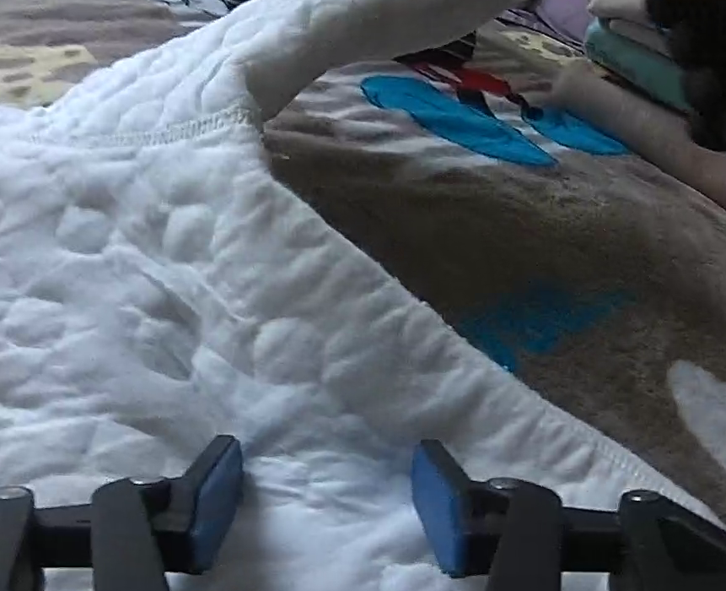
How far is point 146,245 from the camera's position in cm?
17.9

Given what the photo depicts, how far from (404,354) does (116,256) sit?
9.0 cm

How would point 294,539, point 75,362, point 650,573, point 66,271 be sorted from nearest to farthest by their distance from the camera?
point 650,573, point 294,539, point 75,362, point 66,271

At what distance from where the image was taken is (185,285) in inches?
6.73

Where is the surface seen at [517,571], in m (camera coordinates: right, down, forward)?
(0.020, 0.035, 0.073)

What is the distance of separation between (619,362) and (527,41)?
496mm

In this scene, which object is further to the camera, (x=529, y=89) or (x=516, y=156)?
(x=529, y=89)

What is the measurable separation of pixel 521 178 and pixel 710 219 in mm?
149

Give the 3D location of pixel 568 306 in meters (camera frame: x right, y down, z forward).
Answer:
(0.081, 0.004, 0.238)

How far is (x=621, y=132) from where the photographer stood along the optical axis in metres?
0.416

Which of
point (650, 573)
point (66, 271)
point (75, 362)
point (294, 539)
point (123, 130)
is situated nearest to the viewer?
point (650, 573)

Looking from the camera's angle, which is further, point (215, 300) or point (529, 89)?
point (529, 89)

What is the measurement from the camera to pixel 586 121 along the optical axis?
0.429 meters

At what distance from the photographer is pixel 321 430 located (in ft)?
0.476

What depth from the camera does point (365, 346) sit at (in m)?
0.153

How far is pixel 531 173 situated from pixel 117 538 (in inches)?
11.54

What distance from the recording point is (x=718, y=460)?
0.191m

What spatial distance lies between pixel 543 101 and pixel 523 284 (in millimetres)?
257

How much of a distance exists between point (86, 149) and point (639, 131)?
1.200ft

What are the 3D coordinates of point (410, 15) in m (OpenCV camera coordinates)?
(0.018, -0.104, 0.219)

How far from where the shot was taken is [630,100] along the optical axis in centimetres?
41.2

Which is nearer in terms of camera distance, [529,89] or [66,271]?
[66,271]

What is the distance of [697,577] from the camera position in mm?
66
